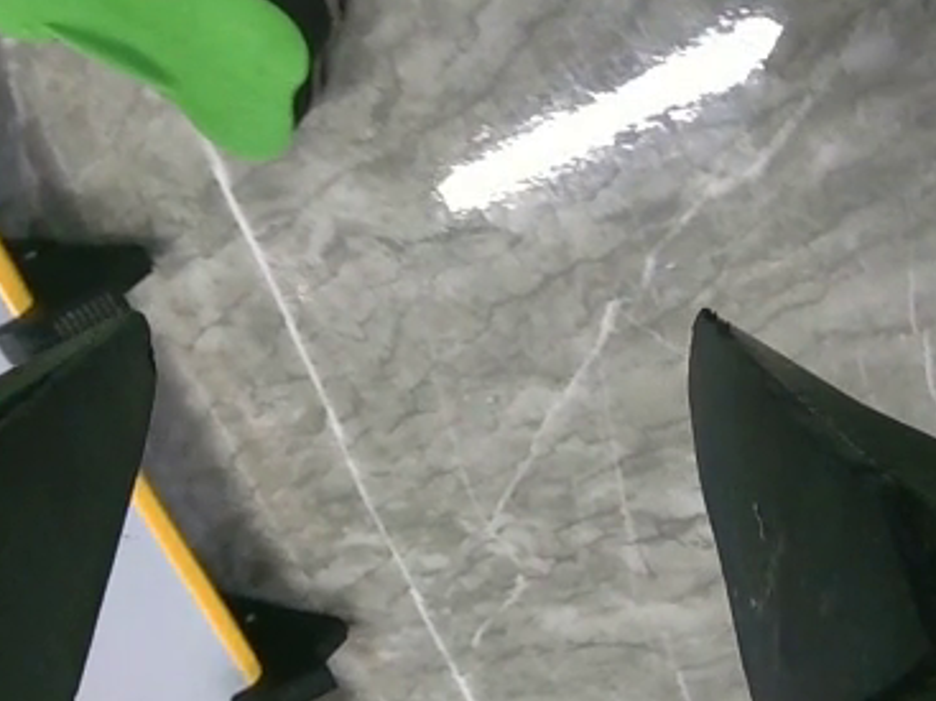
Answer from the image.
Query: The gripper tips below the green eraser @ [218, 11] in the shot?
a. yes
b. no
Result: a. yes
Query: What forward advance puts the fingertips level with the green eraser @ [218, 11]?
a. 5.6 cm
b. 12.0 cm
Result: a. 5.6 cm
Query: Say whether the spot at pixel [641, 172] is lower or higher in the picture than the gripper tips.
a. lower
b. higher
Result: b. higher
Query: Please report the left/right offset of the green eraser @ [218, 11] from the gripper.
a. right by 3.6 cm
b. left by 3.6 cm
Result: b. left by 3.6 cm
